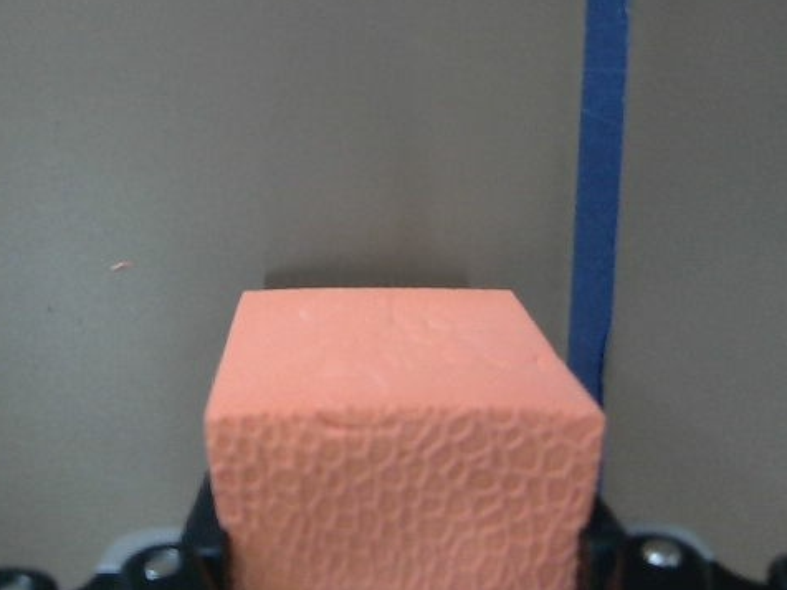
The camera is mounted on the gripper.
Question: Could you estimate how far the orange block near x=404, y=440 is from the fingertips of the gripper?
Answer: 42 millimeters from the fingertips.

